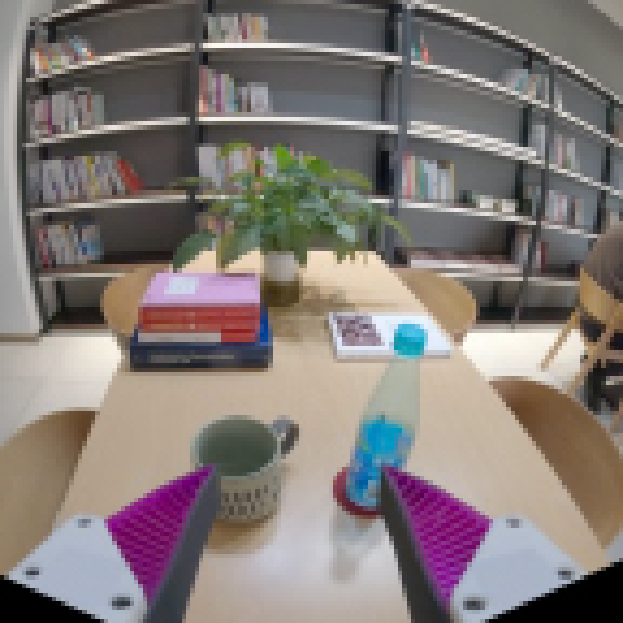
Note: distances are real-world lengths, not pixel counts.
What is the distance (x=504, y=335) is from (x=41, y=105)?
330.1cm

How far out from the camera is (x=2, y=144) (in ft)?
4.591

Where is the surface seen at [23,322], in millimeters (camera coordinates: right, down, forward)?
(-1848, 53, 1912)

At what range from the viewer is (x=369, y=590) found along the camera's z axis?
1.010 feet

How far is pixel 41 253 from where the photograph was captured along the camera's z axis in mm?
1934

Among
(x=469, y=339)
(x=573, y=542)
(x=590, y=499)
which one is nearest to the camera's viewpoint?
(x=573, y=542)

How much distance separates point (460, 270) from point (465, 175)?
652mm

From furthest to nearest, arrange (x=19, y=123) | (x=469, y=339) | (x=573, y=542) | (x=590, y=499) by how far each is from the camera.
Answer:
1. (x=469, y=339)
2. (x=19, y=123)
3. (x=590, y=499)
4. (x=573, y=542)

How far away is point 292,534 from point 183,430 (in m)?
0.225

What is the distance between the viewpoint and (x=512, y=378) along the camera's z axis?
2.335 ft

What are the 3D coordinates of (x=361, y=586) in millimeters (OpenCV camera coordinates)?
(55, 284, 313)

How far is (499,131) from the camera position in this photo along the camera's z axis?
2108mm

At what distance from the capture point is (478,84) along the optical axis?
172.8cm

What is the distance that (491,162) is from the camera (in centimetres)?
220.5

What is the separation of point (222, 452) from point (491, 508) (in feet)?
1.158

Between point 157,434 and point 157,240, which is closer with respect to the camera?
point 157,434

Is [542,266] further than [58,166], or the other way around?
[542,266]

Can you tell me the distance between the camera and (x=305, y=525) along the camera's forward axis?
15.10 inches

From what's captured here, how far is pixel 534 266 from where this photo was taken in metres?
2.382

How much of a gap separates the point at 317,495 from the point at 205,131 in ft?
6.797

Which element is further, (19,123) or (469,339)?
(469,339)

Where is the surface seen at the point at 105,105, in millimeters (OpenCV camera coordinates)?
(-1198, -1235, 1744)

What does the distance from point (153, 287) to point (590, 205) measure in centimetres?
325.7
